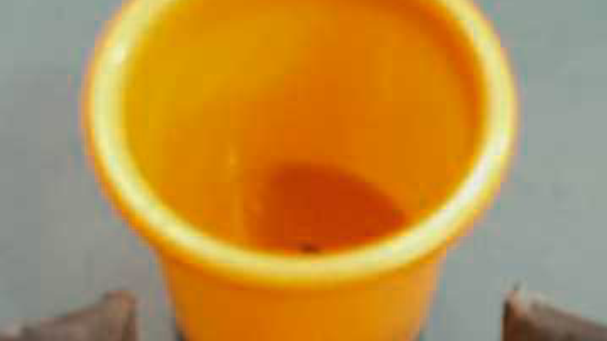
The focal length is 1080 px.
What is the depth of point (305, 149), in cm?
18.3
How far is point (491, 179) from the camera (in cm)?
13.2
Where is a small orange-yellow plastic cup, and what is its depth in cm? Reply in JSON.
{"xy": [300, 154], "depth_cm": 18.4}
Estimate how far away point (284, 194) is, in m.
0.189
